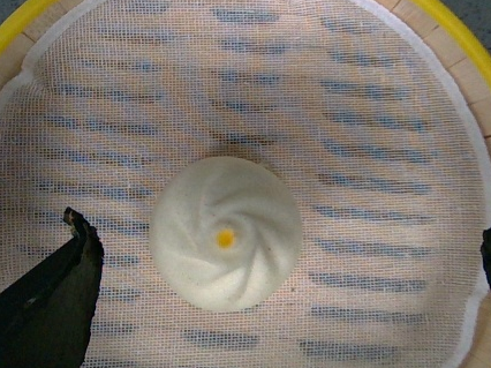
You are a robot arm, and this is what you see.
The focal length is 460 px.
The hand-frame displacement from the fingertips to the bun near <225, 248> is 0.017 metres to the left, 0.037 metres down and 0.035 metres forward.
